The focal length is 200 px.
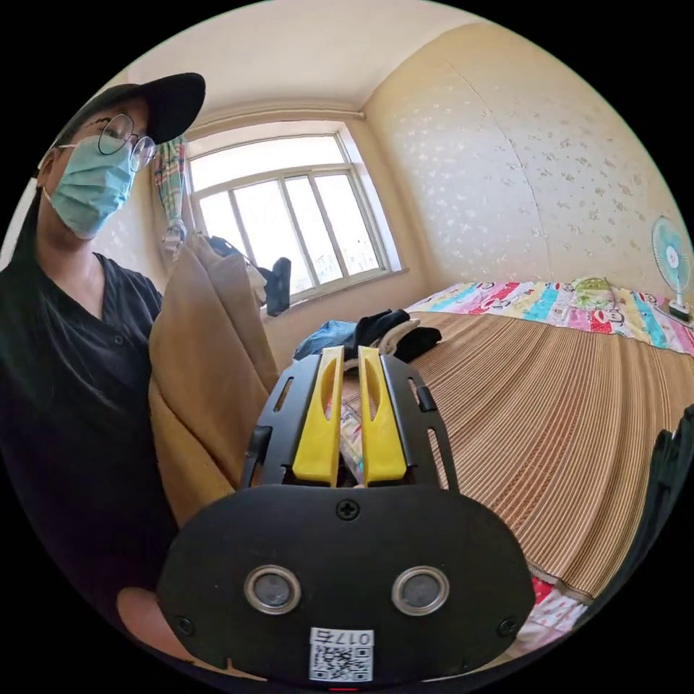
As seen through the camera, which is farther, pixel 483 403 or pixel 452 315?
pixel 452 315

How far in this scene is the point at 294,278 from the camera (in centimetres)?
201.2

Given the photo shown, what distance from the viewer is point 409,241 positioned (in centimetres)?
215.7

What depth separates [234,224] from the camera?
1.673 metres

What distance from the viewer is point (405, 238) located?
2136 mm

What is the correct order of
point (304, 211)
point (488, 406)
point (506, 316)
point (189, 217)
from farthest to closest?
point (304, 211) → point (189, 217) → point (506, 316) → point (488, 406)

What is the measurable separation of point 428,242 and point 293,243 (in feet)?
5.064

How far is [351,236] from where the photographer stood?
2.161 m

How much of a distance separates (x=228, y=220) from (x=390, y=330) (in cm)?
208.3

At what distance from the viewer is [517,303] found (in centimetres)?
100.2

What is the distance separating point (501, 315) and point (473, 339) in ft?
1.130

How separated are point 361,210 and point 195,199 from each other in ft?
6.303

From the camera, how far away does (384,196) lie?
6.444 ft

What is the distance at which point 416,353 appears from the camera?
854 millimetres

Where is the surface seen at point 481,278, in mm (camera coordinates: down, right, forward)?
(-765, 1367, 1698)

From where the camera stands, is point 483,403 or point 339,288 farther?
point 339,288

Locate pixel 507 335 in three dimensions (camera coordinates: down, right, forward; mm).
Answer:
(-82, 714, 728)
